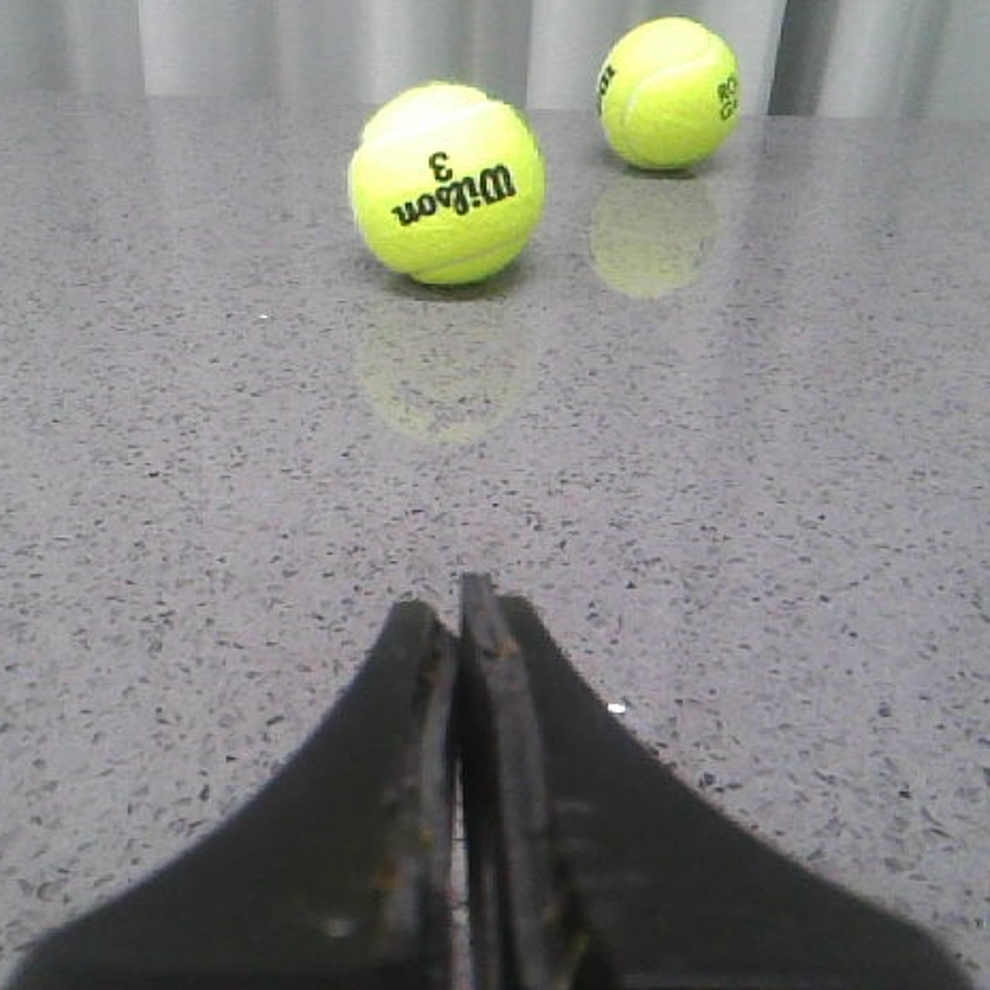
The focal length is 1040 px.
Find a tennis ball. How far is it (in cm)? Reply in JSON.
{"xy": [444, 169], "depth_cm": 34.3}
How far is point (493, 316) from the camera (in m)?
0.356
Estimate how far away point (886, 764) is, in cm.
18.6
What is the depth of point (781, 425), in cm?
29.2
